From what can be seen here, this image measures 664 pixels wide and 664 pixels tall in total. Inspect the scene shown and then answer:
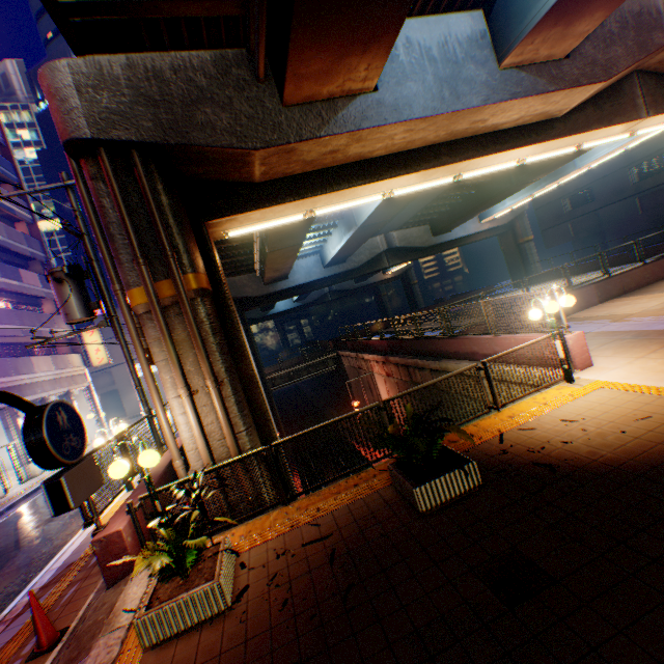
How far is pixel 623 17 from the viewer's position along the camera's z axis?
8.90 meters

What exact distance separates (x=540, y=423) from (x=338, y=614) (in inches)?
194

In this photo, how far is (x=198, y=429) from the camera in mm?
6535

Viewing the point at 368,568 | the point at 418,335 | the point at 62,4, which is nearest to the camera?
the point at 368,568

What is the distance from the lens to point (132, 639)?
4277 millimetres

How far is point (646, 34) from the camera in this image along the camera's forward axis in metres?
9.06

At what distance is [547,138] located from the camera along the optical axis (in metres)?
9.98

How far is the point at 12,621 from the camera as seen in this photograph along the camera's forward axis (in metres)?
5.82

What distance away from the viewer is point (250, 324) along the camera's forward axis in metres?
54.7

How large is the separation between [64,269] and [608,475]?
13.1m

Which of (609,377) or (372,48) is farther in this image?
(609,377)

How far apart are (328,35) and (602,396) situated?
329 inches

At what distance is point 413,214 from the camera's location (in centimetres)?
2742

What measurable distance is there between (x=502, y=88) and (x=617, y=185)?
125 feet

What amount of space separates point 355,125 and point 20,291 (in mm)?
25806

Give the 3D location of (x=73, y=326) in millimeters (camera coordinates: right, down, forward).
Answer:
(-20905, -461, 26812)

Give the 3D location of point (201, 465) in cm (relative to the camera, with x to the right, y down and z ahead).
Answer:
(-270, 276, 688)

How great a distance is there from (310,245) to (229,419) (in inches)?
817

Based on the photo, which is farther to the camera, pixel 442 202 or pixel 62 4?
pixel 442 202

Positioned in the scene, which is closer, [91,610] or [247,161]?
[91,610]

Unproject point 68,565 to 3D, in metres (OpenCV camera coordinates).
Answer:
(-5.68, 5.05, 7.17)

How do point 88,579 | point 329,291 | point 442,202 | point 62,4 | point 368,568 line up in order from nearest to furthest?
point 368,568
point 62,4
point 88,579
point 442,202
point 329,291

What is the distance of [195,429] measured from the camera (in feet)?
21.4
